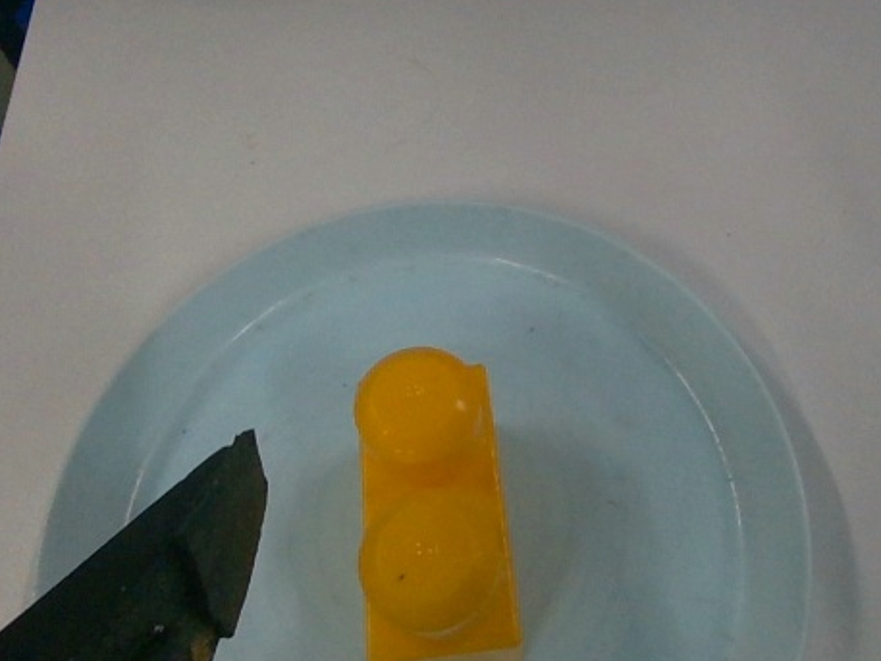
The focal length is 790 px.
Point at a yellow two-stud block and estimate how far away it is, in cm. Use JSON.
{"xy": [432, 527], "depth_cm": 14.3}
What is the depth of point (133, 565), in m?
0.075
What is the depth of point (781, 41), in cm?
30.7
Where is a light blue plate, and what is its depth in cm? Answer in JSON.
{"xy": [685, 399], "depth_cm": 21.4}
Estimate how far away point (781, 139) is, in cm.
27.6
